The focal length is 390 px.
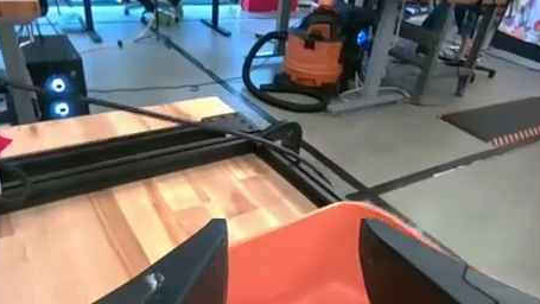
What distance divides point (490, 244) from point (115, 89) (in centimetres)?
238.4

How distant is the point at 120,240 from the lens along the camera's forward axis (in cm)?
34.3

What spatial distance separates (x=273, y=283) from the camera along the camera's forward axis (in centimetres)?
27.5

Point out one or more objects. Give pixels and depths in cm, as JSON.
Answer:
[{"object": "wooden table", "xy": [69, 235], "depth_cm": 34.1}, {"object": "orange shop vacuum", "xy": [323, 67], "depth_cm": 283.4}]

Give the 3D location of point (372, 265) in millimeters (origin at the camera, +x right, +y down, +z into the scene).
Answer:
(25, 28, 95)

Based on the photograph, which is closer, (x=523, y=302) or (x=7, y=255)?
(x=523, y=302)

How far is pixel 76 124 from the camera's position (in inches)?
20.49

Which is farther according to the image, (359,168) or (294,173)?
(359,168)

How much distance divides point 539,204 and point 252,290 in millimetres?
2196

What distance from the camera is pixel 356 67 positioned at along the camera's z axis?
3006 mm

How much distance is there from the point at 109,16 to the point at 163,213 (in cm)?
447.6

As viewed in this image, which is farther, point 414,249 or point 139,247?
point 139,247

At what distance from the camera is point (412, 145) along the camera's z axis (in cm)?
236.9

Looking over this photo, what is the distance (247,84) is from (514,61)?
3.40m

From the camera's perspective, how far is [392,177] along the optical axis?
2.03 metres

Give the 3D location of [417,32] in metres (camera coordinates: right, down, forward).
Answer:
(1.034, -0.836, 2.752)

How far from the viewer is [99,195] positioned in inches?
15.57

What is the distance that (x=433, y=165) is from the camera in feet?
7.18
